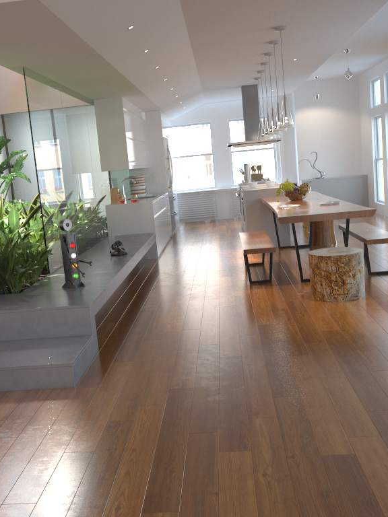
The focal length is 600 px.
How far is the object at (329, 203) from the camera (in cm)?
642.7
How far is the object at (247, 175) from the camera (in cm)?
1028.2
